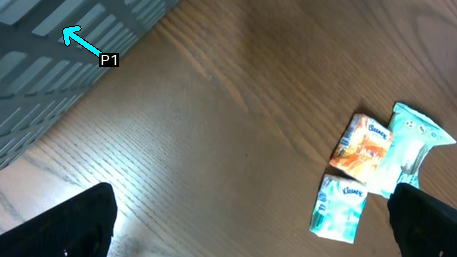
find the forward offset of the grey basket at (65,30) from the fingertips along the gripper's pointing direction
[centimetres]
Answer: about 6.3 cm
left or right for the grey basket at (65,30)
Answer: left
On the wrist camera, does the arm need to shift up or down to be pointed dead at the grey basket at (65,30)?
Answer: up
